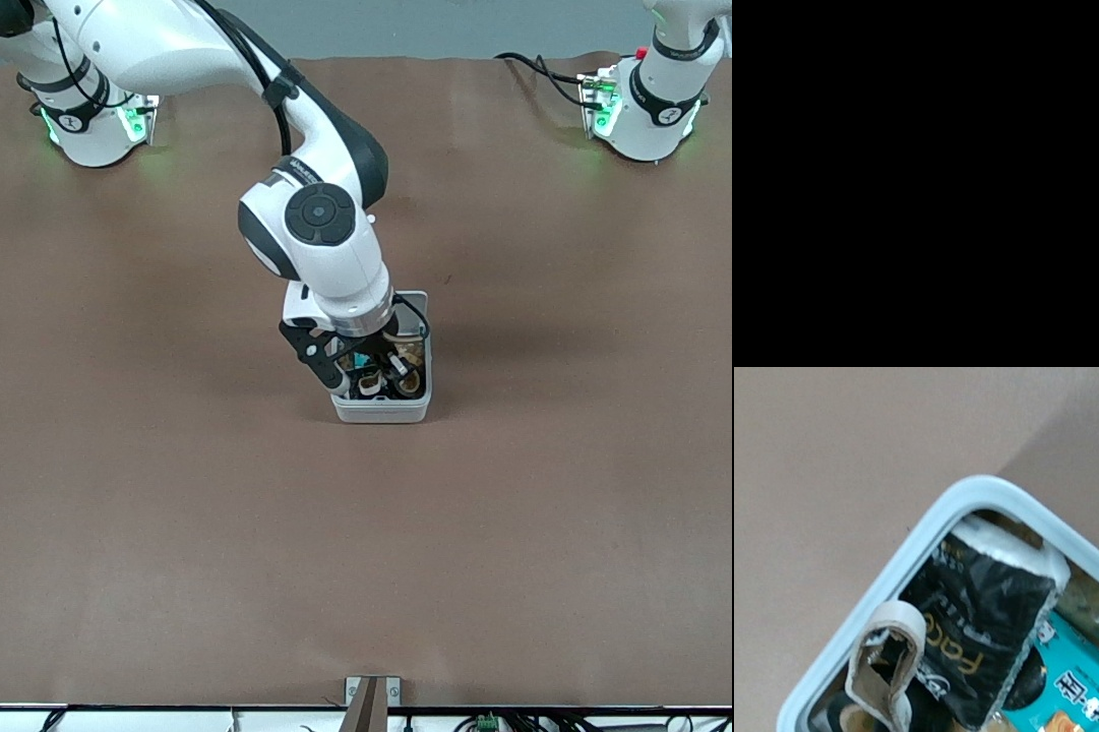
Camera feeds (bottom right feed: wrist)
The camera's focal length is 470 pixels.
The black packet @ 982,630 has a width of 5.2 cm.
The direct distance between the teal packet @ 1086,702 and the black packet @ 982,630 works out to 5.8 cm.
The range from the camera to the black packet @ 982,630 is 17.2 cm.
